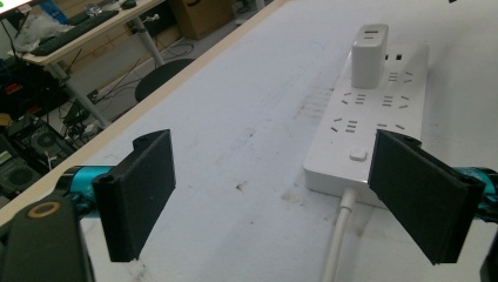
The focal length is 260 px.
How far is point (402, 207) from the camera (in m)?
0.086
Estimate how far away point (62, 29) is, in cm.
128.4
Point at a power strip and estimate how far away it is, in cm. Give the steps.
Pixel: (384, 107)
Endpoints: (330, 101), (420, 138)
Span in pixels = √((420 - 330)² + (138 - 101)²) = 97 px
Real span ≈ 9.1 cm
Distance = focal length · real span / span in pixels = 260 · 9.1 / 97 = 24.4 cm
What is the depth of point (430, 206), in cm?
7.3
